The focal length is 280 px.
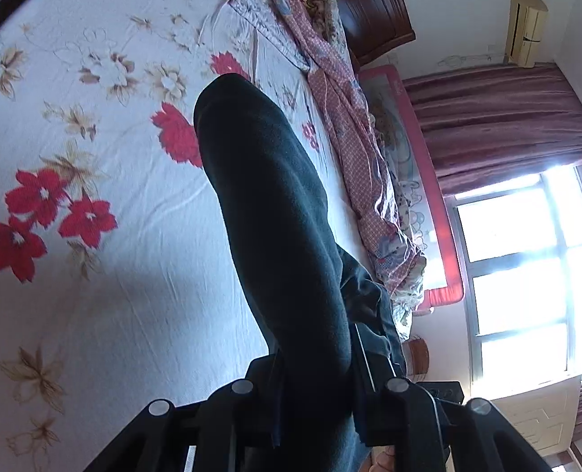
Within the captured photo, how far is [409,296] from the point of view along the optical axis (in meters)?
1.049

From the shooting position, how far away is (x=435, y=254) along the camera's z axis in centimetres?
144.2

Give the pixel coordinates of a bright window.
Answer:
(532,262)

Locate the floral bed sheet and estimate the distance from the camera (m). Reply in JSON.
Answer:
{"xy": [93, 258], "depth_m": 0.193}

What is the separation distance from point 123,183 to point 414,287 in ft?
3.434

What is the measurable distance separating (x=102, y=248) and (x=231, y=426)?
0.215m

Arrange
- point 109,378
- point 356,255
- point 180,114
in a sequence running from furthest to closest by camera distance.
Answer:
point 356,255 → point 180,114 → point 109,378

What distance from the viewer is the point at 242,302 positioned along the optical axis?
353 mm

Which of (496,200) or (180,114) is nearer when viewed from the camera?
(180,114)

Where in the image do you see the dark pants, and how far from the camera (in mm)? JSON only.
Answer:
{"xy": [272, 199], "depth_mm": 88}

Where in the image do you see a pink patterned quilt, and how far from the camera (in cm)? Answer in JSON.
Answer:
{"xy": [353, 137], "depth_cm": 96.1}

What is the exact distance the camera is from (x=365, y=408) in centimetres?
6.7

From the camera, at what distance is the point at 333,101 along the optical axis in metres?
0.948

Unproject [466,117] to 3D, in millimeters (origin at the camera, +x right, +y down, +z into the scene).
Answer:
(1498, -1109, 1923)

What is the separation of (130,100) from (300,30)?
0.877 meters

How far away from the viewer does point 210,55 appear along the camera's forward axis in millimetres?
417

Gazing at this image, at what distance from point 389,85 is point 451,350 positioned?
2164 millimetres

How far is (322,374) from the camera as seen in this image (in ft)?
0.272

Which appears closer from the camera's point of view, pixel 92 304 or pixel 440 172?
pixel 92 304

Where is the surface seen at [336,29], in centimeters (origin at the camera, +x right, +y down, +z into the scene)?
(18.9, -101.4, 105.0)

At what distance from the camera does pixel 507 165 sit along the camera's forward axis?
5.697ft
